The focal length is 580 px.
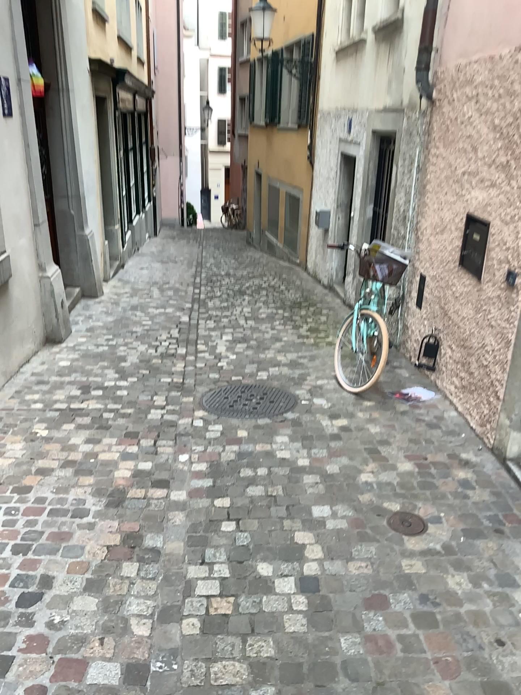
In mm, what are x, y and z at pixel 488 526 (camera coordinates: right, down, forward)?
(1068, 871, 2695)

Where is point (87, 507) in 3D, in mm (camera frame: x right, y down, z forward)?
(-824, 801, 2760)

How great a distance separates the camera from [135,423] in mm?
3713

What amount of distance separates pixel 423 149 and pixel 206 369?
8.55ft

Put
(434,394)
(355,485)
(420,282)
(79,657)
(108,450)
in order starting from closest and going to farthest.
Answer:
(79,657)
(355,485)
(108,450)
(434,394)
(420,282)

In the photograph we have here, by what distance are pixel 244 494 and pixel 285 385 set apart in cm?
156

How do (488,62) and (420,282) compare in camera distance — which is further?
(420,282)

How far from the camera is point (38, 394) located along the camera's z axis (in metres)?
4.09

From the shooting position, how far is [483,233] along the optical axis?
3.58 m

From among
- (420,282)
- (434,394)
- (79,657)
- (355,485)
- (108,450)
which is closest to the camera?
(79,657)

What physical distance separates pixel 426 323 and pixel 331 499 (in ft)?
7.26

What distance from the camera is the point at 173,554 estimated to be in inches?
97.6

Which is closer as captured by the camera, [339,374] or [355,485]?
[355,485]

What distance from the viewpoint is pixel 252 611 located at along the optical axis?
2168 millimetres

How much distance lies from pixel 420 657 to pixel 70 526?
5.11ft

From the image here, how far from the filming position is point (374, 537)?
262 centimetres

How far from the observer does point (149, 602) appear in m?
2.19

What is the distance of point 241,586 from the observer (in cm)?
230

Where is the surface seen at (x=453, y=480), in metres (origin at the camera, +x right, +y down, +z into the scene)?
(1.03, 0.75, 3.08)

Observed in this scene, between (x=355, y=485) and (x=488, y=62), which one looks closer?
(x=355, y=485)

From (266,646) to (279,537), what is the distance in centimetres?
65

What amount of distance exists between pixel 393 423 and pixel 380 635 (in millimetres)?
1847

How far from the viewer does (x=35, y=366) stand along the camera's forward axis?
4.53 m
